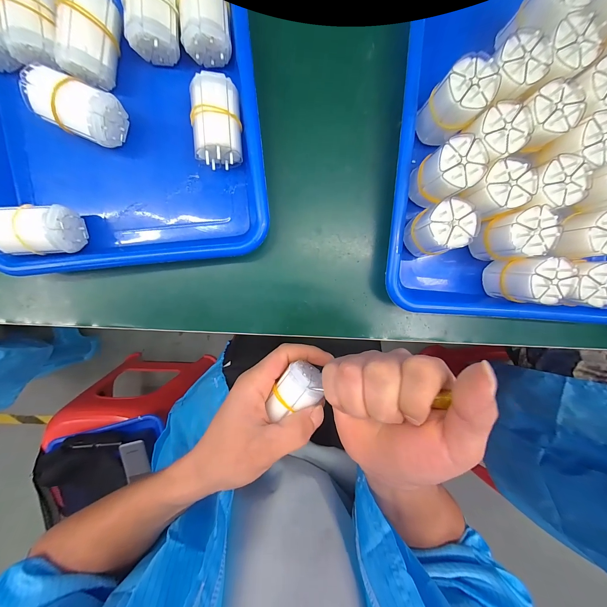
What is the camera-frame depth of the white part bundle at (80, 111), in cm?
21.7
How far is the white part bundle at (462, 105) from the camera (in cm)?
21.5
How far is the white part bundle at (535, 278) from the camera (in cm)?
22.9
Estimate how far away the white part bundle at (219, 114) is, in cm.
22.3
